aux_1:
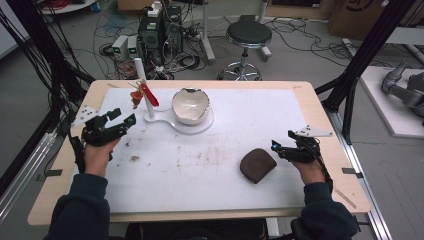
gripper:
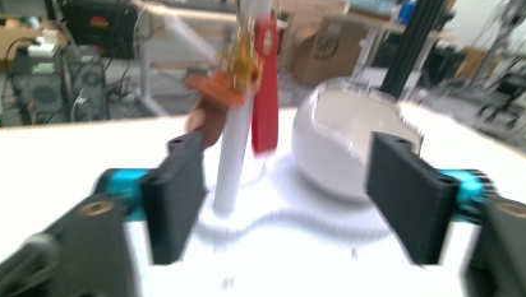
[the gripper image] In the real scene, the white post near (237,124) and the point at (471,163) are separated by 46.2 centimetres, point to point.
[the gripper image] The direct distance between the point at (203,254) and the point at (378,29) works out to 231.4 centimetres.
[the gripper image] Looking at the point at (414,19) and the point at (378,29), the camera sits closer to the point at (414,19).
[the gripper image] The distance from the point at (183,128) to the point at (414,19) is 129.8 centimetres.
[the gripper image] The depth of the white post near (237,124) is 20.7 centimetres.
